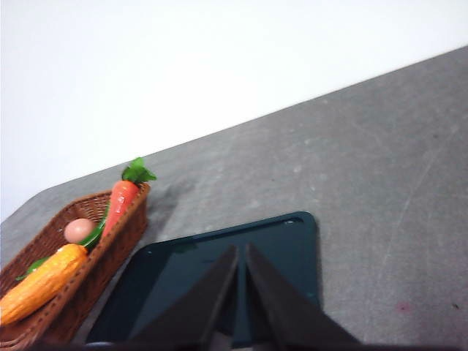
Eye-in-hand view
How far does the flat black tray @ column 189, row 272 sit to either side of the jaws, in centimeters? Left 6.3 cm.
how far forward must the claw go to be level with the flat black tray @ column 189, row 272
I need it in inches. Approx. 9.1 in.
